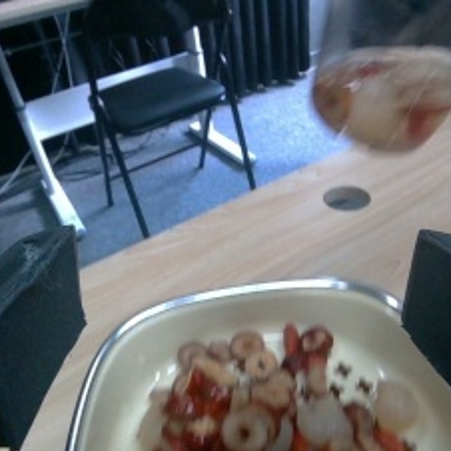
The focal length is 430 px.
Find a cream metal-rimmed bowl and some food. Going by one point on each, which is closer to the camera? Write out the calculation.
Cream metal-rimmed bowl: at (342, 304), depth: about 19.1 cm
Food: at (252, 418), depth: about 15.5 cm
Depths: 15.5 < 19.1
Closer to the camera: food
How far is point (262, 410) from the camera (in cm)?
16.0
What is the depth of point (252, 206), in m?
0.487
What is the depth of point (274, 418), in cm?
15.6
